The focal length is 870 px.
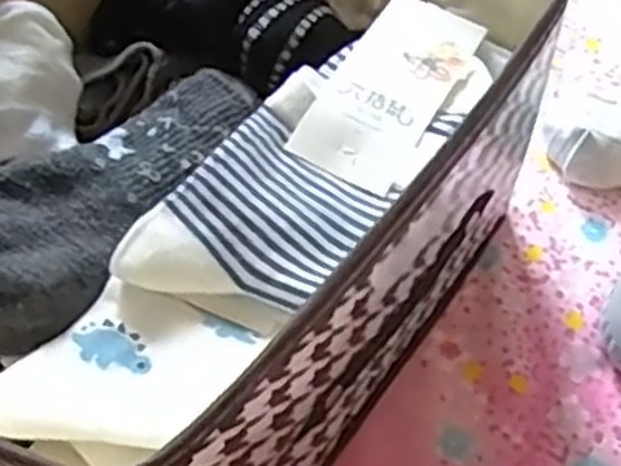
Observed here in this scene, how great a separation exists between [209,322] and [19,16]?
15.4 centimetres

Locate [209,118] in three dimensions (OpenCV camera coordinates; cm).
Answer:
(-4.0, -4.6, 35.3)

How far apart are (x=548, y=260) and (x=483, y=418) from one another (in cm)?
9.5

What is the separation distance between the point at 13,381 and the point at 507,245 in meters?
0.27

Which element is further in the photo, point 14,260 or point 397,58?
point 397,58

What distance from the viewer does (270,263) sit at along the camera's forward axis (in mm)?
298

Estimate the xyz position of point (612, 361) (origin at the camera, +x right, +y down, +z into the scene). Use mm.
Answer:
(147, 63, 422)

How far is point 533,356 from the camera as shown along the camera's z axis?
424 millimetres

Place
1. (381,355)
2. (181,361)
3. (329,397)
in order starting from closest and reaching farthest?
(181,361)
(329,397)
(381,355)

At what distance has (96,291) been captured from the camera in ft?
1.02

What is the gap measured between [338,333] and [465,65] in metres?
0.13

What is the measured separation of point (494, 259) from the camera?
1.490ft

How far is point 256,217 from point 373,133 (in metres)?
0.06

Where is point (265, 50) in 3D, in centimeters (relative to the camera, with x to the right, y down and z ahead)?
(-2.0, -8.2, 39.0)

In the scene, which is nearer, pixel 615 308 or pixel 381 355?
pixel 381 355

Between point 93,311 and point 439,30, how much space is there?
178 mm

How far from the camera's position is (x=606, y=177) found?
1.536 ft

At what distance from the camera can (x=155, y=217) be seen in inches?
11.96

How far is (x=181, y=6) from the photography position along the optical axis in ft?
1.23

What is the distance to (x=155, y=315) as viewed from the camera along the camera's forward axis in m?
0.30

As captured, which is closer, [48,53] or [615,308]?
[48,53]

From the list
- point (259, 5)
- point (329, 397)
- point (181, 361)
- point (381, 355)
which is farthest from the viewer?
point (259, 5)

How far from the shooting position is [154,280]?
29.9 cm
